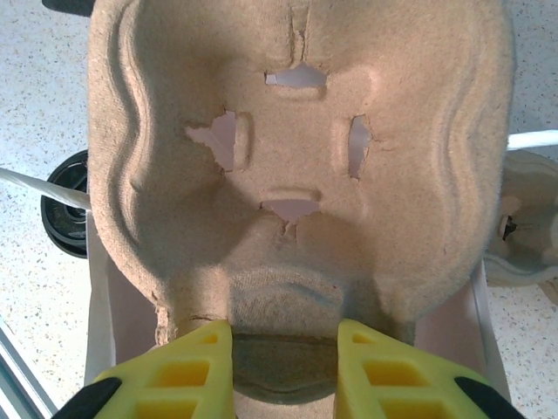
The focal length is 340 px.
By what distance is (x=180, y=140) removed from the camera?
97 mm

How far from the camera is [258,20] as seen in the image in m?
0.092

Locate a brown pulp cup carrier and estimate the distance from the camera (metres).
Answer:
(296, 148), 0.119 metres

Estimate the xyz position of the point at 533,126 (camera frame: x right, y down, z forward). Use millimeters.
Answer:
(267, -92, 357)

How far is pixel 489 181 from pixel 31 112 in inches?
19.54

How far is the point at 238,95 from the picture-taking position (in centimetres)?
11.3

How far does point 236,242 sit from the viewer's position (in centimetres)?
10.8

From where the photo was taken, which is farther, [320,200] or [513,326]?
[513,326]

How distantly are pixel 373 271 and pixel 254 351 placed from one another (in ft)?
0.132

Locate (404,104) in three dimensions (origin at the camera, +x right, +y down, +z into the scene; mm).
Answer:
(36, -32, 99)

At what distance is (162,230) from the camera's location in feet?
0.312

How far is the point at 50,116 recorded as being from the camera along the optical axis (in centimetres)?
40.8

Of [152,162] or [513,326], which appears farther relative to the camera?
[513,326]

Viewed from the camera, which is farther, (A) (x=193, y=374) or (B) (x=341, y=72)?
(B) (x=341, y=72)

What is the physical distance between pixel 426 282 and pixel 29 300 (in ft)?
1.411

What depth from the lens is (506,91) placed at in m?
0.080

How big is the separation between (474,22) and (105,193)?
0.099 meters

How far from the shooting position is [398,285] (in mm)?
93
